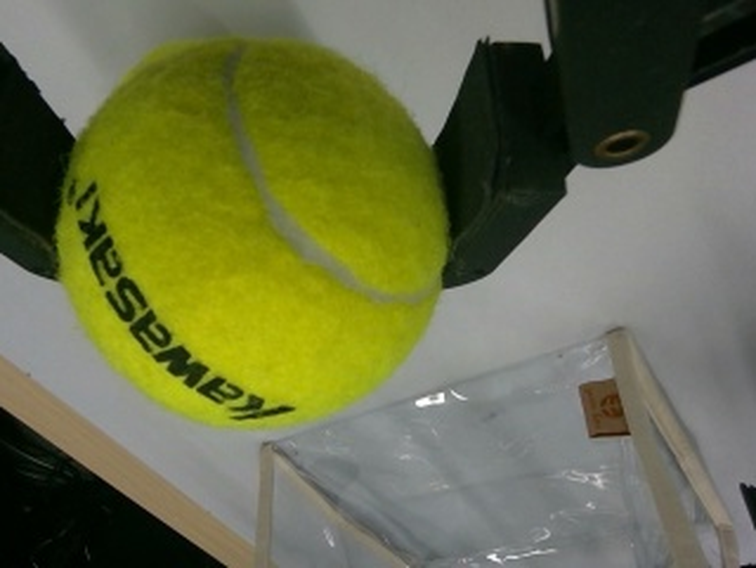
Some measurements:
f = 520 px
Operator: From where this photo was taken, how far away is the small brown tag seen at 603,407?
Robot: ~0.247 metres
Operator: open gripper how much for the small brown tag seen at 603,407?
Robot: ~0.018 metres
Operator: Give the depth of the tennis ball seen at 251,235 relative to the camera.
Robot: ~0.065 metres
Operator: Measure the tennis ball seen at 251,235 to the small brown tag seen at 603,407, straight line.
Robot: ~0.245 metres
